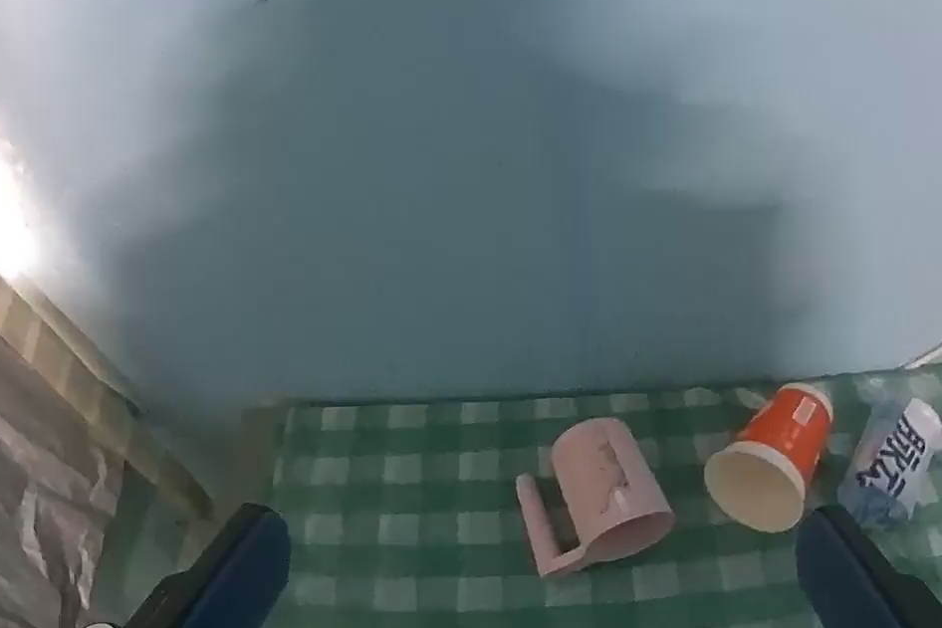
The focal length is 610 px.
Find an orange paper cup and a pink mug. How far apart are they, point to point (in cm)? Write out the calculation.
Orange paper cup: pixel (756, 478), depth ≈ 43.7 cm
Pink mug: pixel (612, 496), depth ≈ 42.3 cm
Gap in the image plane ≈ 11.3 cm
Depth gap = 43.7 - 42.3 = 1.4 cm
Total distance = √(gap in the image plane² + depth gap²) = √(11.3² + 1.4²) = 11.4 cm
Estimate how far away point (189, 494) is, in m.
0.591
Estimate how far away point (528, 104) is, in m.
0.356
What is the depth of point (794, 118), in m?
0.359
